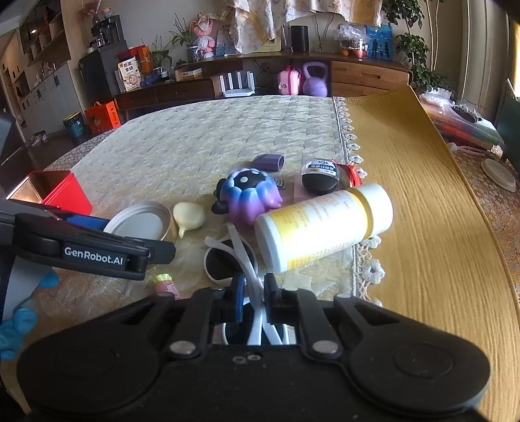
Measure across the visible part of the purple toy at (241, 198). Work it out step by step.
Actual span ≈ 5.5 cm
Edge pixels: (217, 214), (273, 178)
Span in pixels = √((273 - 217)² + (214 - 178)²) = 67 px
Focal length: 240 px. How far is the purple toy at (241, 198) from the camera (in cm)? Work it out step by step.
Distance from the camera = focal length · actual span / span in pixels = 240 · 5.5 / 67 = 19.7 cm
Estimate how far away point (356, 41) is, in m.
1.10
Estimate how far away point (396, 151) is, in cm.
30.3
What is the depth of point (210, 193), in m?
0.27
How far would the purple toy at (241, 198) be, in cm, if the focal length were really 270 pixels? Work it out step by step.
Distance from the camera = focal length · actual span / span in pixels = 270 · 5.5 / 67 = 22.2 cm
